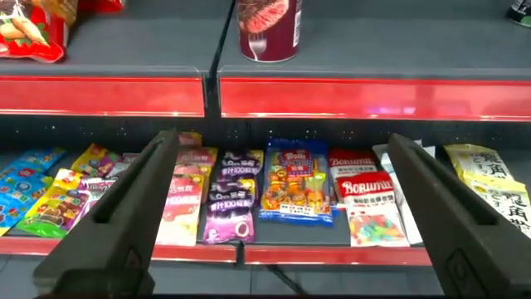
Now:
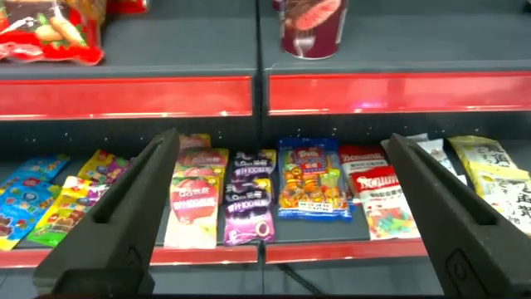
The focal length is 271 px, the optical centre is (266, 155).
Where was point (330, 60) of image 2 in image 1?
[286, 63]
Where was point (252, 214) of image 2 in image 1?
[233, 214]
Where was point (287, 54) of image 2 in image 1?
[242, 56]
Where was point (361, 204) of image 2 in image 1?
[345, 209]
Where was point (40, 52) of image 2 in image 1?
[5, 49]
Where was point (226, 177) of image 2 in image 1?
[213, 176]
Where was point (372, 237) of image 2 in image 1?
[353, 244]
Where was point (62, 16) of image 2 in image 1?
[23, 14]
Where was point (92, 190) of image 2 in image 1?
[82, 183]
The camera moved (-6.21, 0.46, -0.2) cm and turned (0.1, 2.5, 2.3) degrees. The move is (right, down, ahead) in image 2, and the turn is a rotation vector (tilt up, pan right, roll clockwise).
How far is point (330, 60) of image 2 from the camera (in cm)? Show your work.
Same point in image 1: (286, 63)
Lens distortion: small
Without the rotation = (286, 63) rotated by (-0.1, -2.5, -2.3) degrees = (270, 63)
Shift in x = 270 - 330 = -60 px
Pixels from centre = 270 - 266 = 4 px
Depth = (focal length · move right - pixels from centre · move ahead) / shift = (271 · (-6.21) - 4 · (-0.2)) / (-60) = (-1682.91 - (-0.8)) / (-60) = -1682.11 / (-60) = 28.0 cm
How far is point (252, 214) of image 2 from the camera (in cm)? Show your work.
Same point in image 1: (233, 214)
Lens distortion: small
Without the rotation = (233, 214) rotated by (-0.1, -2.5, -2.3) degrees = (223, 216)
Shift in x = 223 - 252 = -29 px
Pixels from centre = 223 - 266 = -43 px
Depth = (focal length · move right - pixels from centre · move ahead) / shift = (271 · (-6.21) - (-43) · (-0.2)) / (-29) = (-1682.91 - 8.6) / (-29) = -1691.51 / (-29) = 58.3 cm
